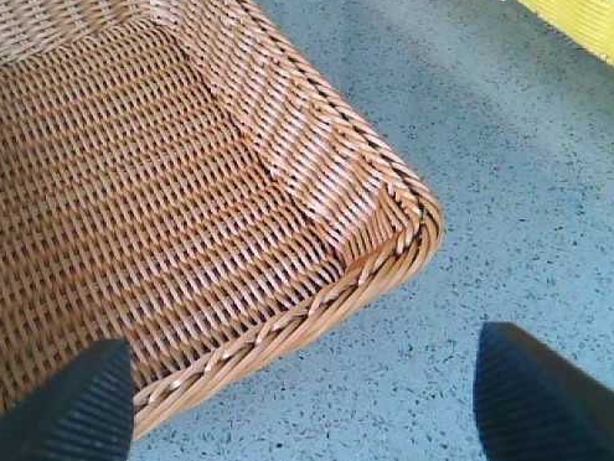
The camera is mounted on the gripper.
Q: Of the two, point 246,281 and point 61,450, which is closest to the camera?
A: Measured from the camera, the closer of point 246,281 and point 61,450 is point 61,450.
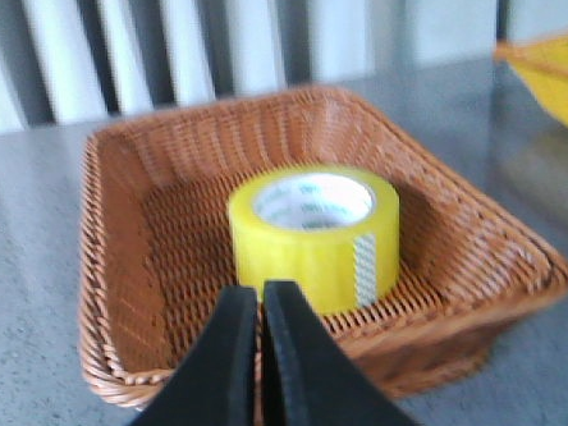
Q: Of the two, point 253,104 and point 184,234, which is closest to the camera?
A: Measured from the camera, the closer of point 253,104 and point 184,234 is point 184,234.
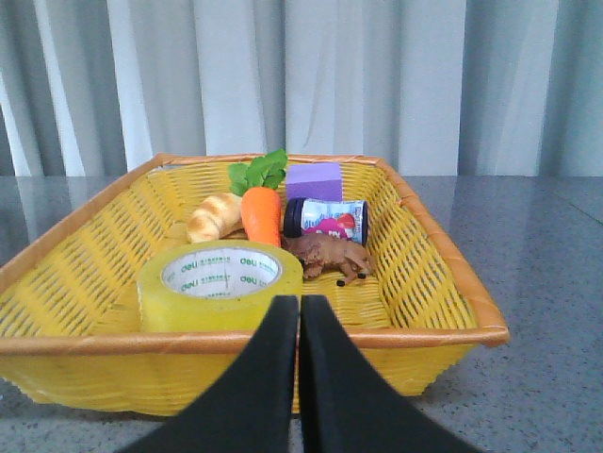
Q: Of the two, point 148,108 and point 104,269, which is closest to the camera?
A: Measured from the camera, the closer of point 148,108 and point 104,269 is point 104,269.
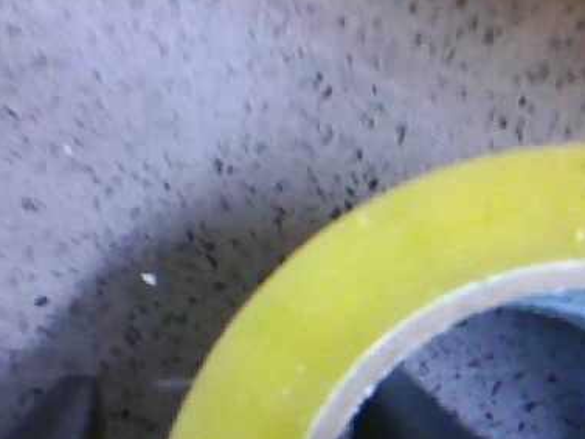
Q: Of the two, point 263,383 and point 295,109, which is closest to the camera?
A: Measured from the camera, the closer of point 263,383 and point 295,109 is point 263,383.
